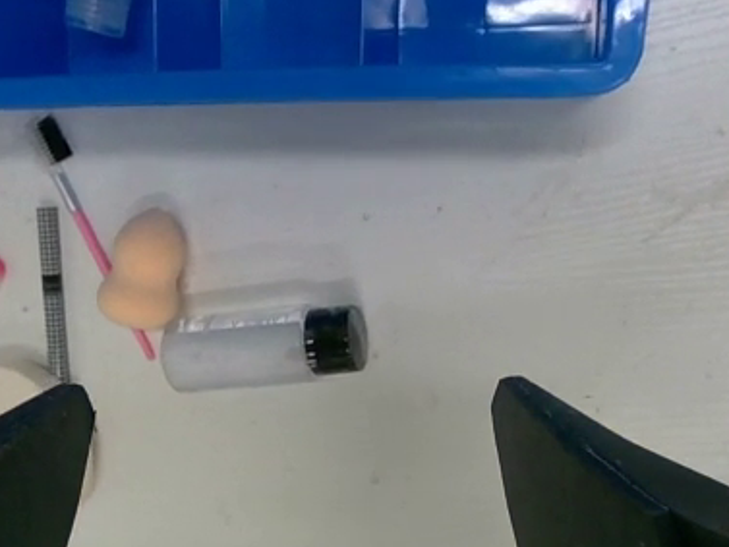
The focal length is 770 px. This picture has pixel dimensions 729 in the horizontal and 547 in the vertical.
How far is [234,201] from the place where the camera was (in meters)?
0.357

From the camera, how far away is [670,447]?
325mm

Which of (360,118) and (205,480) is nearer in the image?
(360,118)

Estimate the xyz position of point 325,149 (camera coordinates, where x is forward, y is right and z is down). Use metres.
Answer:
(0.343, -0.018, -0.055)

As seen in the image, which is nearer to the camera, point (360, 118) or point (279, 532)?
point (360, 118)

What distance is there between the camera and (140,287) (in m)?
0.343

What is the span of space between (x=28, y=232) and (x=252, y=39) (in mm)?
160

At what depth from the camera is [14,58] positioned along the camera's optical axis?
32.5 centimetres

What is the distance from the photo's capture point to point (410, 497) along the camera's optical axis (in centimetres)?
35.8

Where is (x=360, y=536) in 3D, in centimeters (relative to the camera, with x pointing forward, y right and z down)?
(36.8, -0.2, 12.8)

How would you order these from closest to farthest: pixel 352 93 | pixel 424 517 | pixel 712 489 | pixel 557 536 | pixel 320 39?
pixel 712 489, pixel 557 536, pixel 352 93, pixel 320 39, pixel 424 517

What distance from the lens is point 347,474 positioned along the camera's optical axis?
36.4cm

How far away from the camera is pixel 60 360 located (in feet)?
1.285

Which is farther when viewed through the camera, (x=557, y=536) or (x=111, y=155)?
(x=111, y=155)

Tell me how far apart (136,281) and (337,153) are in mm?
108

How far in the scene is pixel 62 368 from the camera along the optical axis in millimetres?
392

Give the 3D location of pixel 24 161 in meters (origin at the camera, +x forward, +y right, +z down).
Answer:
(0.384, -0.175, -0.058)

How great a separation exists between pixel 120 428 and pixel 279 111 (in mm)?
185

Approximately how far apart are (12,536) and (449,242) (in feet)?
0.821

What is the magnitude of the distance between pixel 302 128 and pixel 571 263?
130 mm

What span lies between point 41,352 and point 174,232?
0.115 m

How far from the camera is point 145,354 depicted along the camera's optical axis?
38.3 cm

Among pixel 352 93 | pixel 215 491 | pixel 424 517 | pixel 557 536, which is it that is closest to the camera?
pixel 557 536
